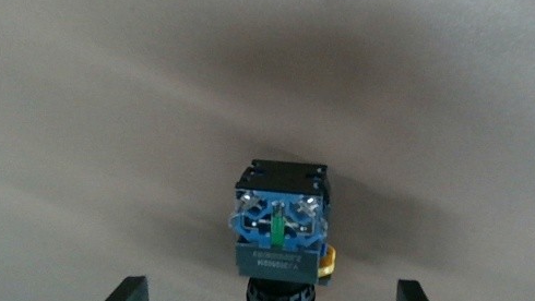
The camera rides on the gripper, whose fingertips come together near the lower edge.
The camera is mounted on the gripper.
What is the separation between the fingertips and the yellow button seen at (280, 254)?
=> I'd put it at 1.5 centimetres.
